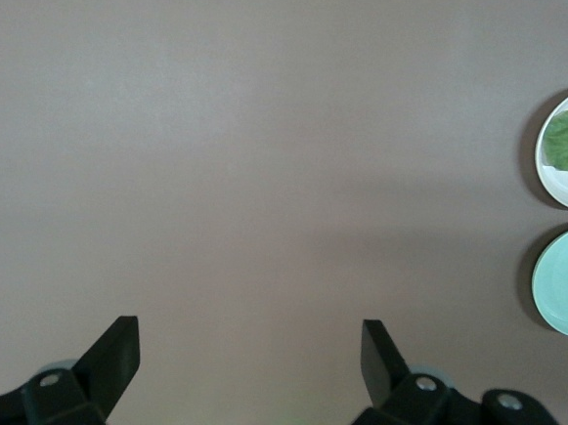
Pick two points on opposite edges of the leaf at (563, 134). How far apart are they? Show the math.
Physical size ≈ 9.2 cm
Endpoints: (563, 111), (563, 170)
Size in the image = 170 − 111 = 59 px
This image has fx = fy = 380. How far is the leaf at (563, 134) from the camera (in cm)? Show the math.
Distance from the camera = focal length × physical size / size in the image = 380 × 9.2 / 59 = 59.3 cm
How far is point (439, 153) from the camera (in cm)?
60.7
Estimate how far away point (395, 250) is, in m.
0.632
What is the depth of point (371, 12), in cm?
57.6
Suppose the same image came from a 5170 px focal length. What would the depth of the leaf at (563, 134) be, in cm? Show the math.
Distance from the camera = focal length × physical size / size in the image = 5170 × 9.2 / 59 = 806.2 cm
